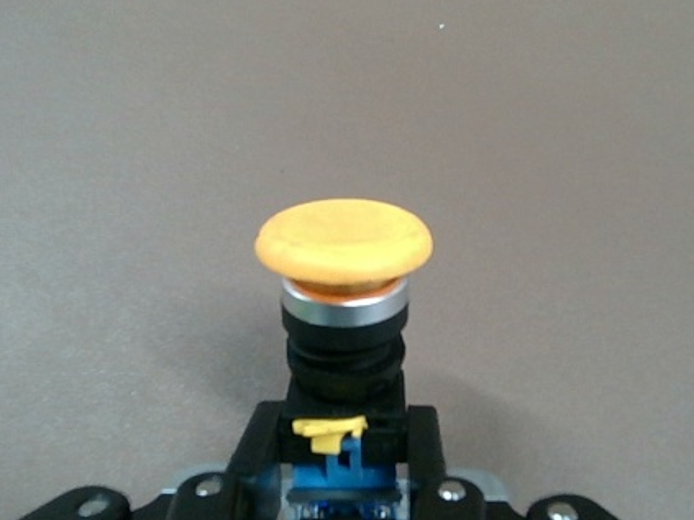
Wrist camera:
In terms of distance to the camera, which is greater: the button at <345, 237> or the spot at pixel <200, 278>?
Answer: The spot at pixel <200, 278>.
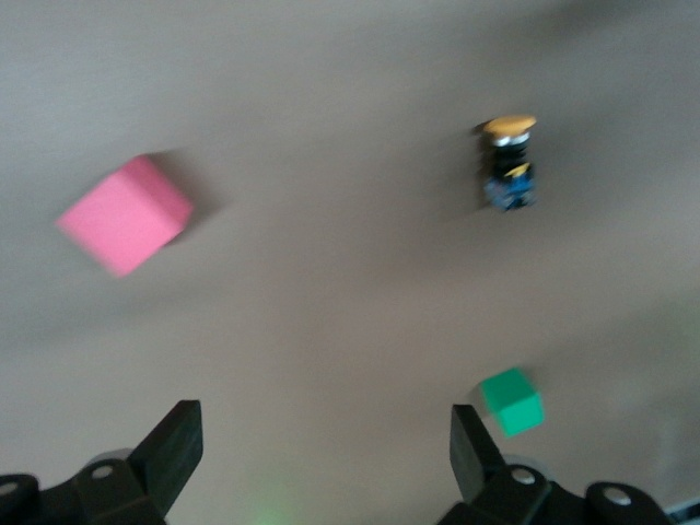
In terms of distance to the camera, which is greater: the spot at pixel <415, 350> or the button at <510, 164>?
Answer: The spot at pixel <415, 350>.
